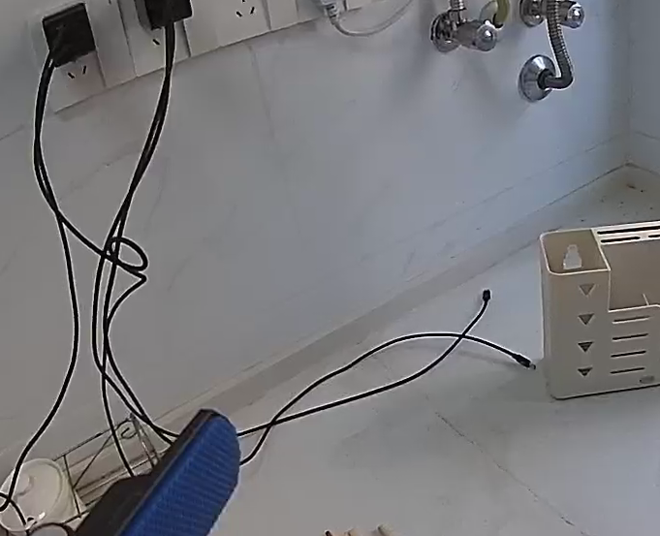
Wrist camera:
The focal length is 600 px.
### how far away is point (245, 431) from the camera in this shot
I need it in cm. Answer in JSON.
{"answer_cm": 68.3}

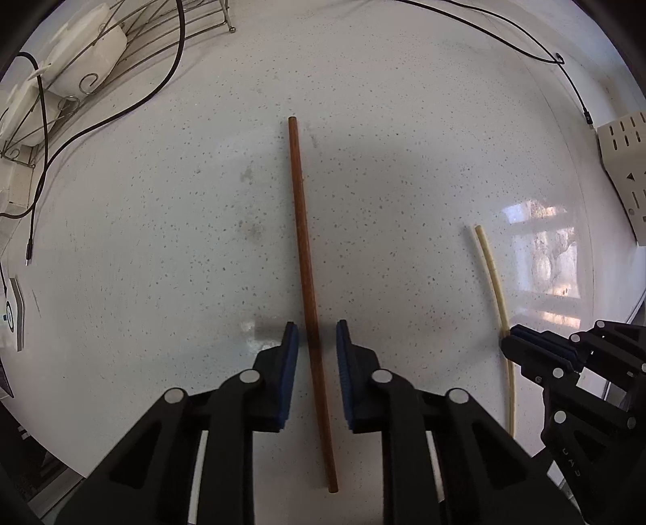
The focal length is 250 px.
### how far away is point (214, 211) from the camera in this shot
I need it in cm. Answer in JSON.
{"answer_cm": 12.8}

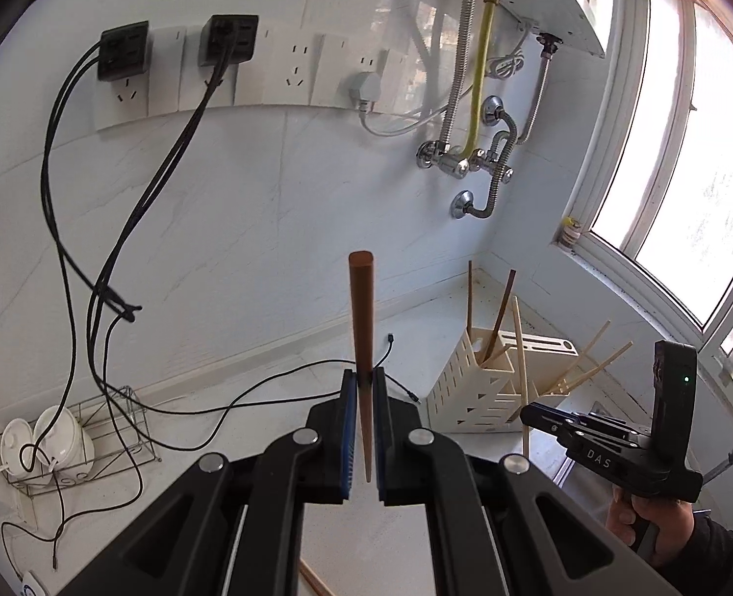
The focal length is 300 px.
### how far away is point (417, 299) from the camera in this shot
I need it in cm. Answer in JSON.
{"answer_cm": 69.3}

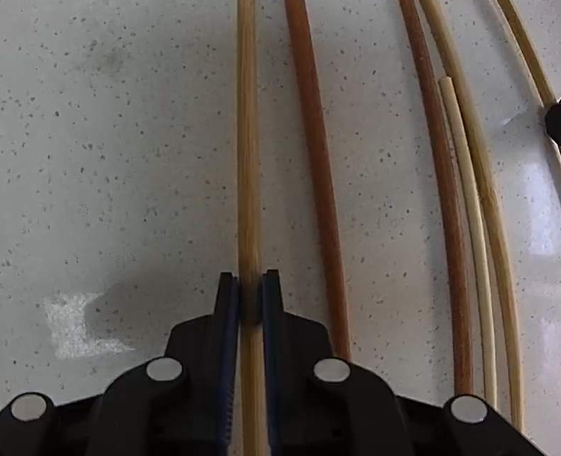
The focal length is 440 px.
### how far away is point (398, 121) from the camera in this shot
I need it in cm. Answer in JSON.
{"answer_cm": 15.2}

